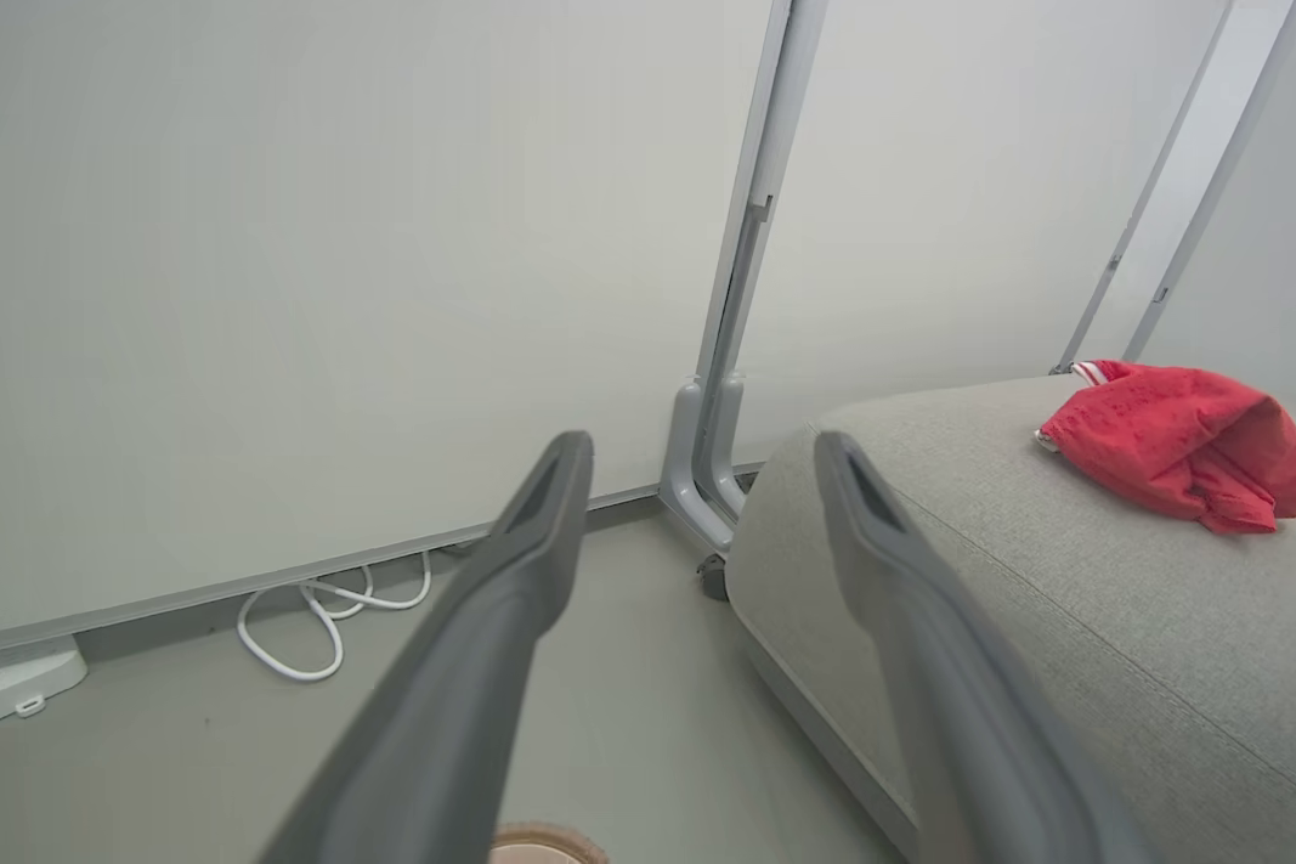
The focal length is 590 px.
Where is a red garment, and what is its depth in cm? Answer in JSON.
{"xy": [1186, 440], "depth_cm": 42.8}
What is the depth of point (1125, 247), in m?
1.340
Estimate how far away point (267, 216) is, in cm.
46.0
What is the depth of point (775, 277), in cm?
82.0
